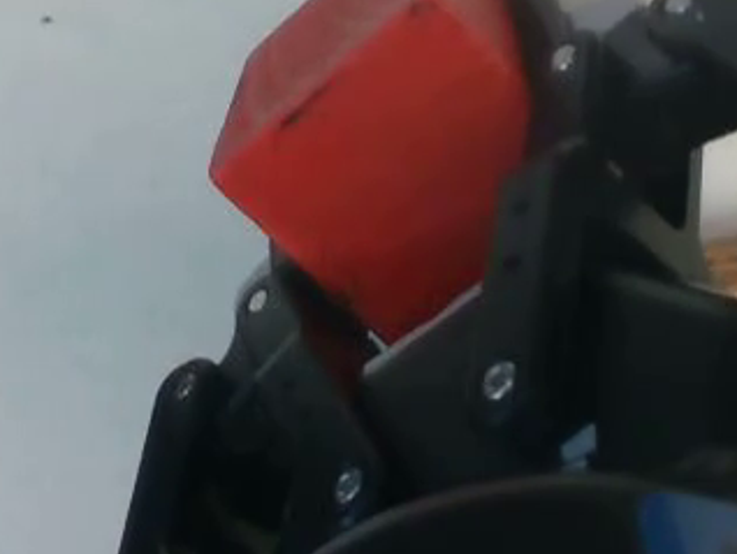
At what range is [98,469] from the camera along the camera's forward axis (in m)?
0.584

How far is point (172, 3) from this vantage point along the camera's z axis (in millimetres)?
438

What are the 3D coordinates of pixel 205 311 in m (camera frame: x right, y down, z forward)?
(-0.061, 0.013, 0.521)

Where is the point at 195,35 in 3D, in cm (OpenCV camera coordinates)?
(-5.5, -7.6, 44.5)

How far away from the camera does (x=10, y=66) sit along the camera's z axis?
1.509 feet

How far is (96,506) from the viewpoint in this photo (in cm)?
60.0

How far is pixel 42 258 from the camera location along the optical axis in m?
0.512

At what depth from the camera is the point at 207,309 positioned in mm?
519

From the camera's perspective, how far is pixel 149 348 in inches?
21.11

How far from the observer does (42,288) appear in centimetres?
52.3

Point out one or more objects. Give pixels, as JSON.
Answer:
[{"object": "cube", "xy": [383, 142]}]
